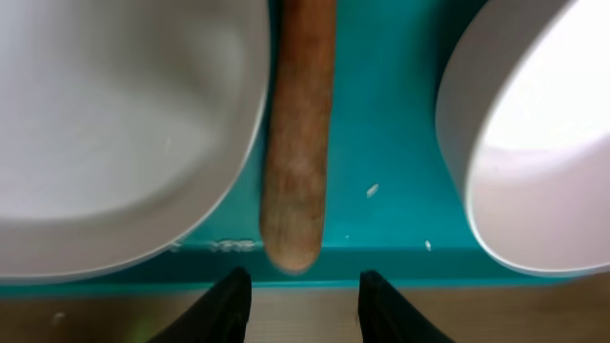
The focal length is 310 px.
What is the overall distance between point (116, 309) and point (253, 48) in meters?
0.17

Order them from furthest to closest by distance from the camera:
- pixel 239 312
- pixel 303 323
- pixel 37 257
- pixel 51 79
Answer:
pixel 303 323, pixel 37 257, pixel 51 79, pixel 239 312

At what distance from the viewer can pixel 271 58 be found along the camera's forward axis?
106 mm

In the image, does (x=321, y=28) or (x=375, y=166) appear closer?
(x=321, y=28)

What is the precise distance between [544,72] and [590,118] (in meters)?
0.04

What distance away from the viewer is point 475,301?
0.22 m

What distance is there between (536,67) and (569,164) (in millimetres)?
53

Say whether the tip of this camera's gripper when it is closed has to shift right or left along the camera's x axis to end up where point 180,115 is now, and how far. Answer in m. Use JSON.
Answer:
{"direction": "left", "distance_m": 0.045}

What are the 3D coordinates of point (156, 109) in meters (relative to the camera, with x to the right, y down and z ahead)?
(-0.054, -0.023, 0.111)

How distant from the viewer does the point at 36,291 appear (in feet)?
0.46

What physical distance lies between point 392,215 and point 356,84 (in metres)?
0.07

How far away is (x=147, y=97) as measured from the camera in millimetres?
108

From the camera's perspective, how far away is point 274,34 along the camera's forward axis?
0.10 metres

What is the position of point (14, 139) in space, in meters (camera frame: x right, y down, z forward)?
(-0.107, -0.012, 0.112)

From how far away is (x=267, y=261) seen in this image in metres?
0.16

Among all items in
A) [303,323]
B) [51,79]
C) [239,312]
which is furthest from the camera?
[303,323]

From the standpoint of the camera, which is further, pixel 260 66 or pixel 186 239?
pixel 186 239

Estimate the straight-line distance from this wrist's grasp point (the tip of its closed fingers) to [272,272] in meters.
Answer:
0.07

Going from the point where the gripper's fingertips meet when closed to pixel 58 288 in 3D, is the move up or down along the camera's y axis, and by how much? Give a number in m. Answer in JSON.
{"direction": "down", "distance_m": 0.019}

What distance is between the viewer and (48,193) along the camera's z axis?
4.97 inches

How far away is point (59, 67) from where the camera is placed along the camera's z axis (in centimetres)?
10.0

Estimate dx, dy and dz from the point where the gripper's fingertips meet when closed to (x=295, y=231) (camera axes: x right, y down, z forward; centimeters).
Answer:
(-0.3, -1.1, 2.7)

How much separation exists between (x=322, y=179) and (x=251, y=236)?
5.9 centimetres

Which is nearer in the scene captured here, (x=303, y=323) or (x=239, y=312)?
(x=239, y=312)

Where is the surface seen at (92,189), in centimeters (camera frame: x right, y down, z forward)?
(-8.8, 0.7, 12.6)

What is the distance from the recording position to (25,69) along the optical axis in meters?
0.10
